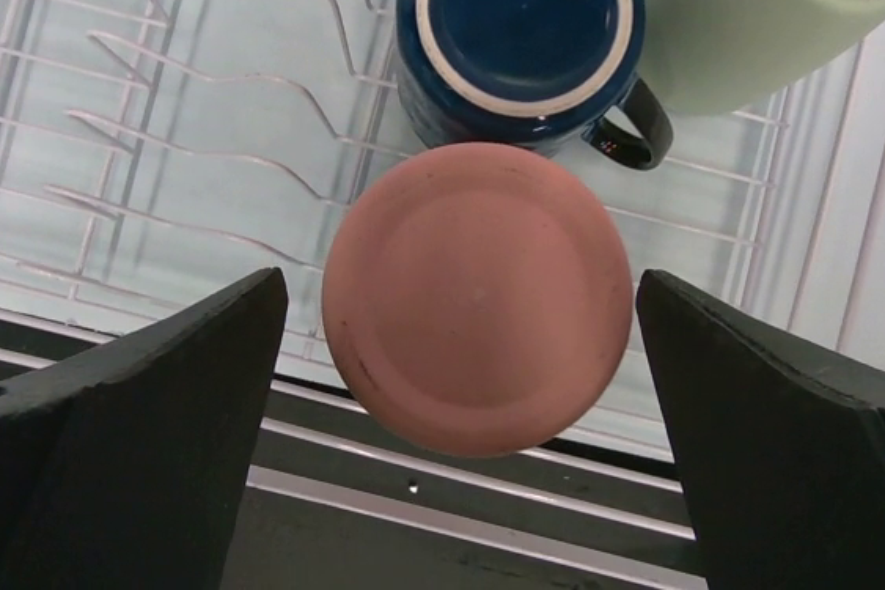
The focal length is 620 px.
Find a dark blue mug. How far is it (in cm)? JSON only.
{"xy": [519, 0], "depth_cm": 19.8}
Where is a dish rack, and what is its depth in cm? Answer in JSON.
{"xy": [181, 110], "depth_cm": 29.9}
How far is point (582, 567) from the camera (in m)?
0.29
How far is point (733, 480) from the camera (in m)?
0.10
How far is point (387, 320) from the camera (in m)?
0.12
